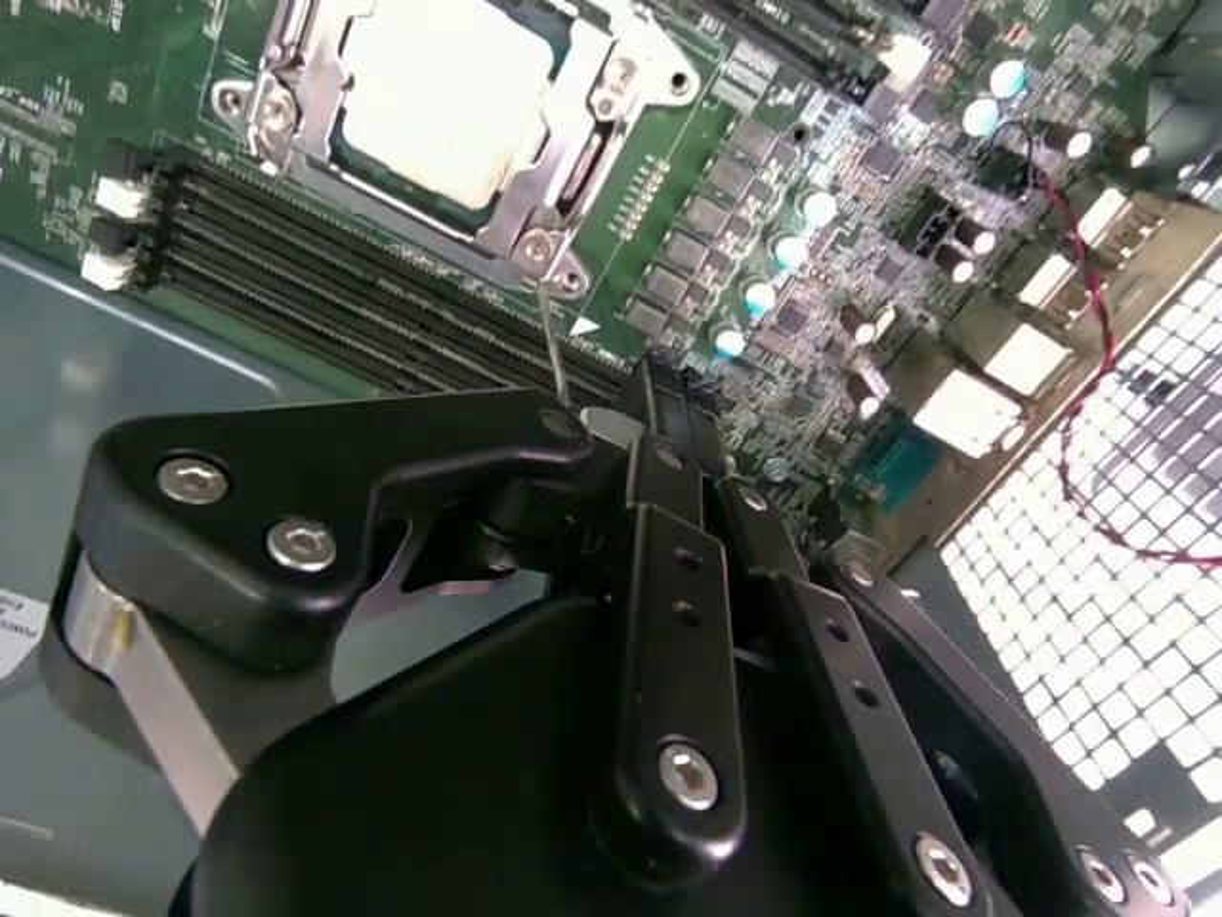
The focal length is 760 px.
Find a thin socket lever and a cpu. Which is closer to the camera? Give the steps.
Thin socket lever: pixel (552, 335), depth ≈ 21.0 cm
Cpu: pixel (449, 98), depth ≈ 17.6 cm
Depths: 17.6 < 21.0
Closer: cpu
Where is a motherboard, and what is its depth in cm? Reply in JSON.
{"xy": [841, 251], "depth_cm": 20.0}
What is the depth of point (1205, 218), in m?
0.17
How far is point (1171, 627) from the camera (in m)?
0.14
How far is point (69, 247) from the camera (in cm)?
20.3
